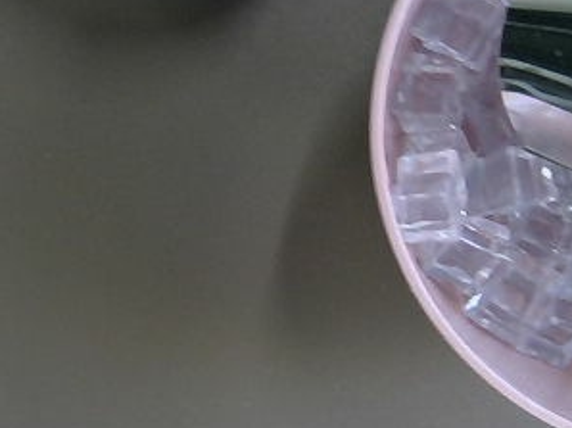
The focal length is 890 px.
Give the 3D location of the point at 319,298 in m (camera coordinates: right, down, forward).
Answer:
(0.014, 0.034, 0.360)

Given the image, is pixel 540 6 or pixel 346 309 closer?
pixel 540 6

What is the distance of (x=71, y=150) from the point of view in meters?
0.357

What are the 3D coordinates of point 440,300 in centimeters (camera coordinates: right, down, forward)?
(5.3, 3.0, 30.6)

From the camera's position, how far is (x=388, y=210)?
26.4cm

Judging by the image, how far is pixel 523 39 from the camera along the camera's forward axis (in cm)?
27.9

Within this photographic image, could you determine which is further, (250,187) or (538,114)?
(250,187)

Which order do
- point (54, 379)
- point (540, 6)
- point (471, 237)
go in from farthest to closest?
point (54, 379)
point (471, 237)
point (540, 6)

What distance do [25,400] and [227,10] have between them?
17.8 centimetres

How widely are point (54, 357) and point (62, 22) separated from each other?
13.6 cm

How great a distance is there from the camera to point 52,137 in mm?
357

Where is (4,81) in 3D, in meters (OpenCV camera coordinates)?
(-0.114, -0.054, 0.357)

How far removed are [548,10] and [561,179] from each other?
59mm

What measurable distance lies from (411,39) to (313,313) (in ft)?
0.383

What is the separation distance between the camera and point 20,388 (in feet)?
1.158

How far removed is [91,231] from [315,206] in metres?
0.092

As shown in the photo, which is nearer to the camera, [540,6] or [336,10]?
[540,6]

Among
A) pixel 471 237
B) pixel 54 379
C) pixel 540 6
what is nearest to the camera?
pixel 540 6

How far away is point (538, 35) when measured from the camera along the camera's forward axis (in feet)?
0.911

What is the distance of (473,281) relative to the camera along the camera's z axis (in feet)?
1.040

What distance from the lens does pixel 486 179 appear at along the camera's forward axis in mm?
308

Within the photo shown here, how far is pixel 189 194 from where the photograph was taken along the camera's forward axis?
1.178 ft

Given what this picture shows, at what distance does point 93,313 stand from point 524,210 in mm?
172
